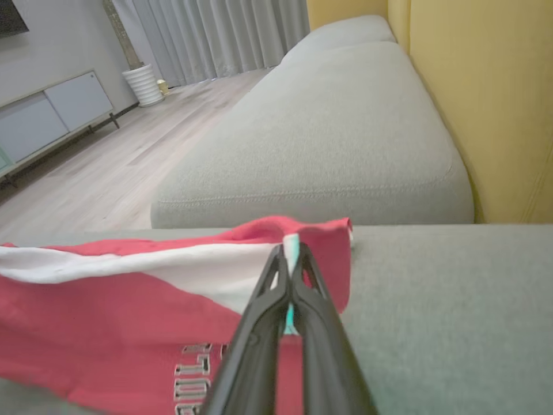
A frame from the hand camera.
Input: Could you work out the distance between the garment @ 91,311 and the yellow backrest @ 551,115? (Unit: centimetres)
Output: 44.1 centimetres
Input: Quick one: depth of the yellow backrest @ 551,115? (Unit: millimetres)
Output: 272 millimetres
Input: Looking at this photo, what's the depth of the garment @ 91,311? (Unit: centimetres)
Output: 18.9 centimetres
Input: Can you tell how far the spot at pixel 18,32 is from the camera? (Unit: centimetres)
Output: 221.6 centimetres
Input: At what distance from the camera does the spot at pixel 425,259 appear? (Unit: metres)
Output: 0.229 metres
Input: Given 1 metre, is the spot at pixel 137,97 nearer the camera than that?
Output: nope
